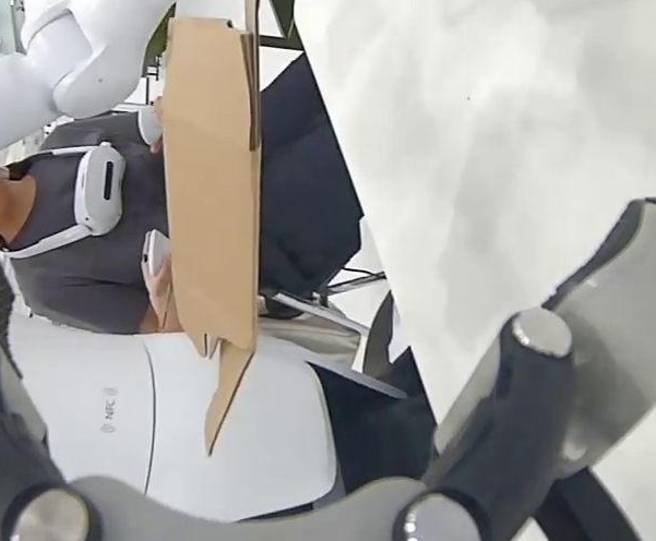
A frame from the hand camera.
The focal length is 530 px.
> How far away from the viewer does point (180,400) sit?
around 48.6 centimeters
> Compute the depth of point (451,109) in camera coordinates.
around 36.8 centimeters
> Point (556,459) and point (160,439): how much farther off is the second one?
around 39.4 centimeters
